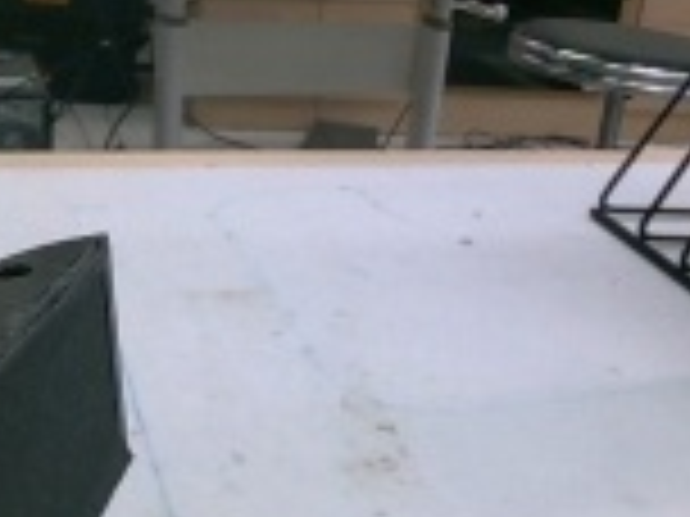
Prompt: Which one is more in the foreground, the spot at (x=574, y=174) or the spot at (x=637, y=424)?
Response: The spot at (x=637, y=424).

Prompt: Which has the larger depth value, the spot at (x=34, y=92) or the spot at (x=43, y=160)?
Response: The spot at (x=34, y=92).

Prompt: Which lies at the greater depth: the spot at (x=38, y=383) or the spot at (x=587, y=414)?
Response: The spot at (x=587, y=414).

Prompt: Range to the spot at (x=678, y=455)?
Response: 10.3 in.

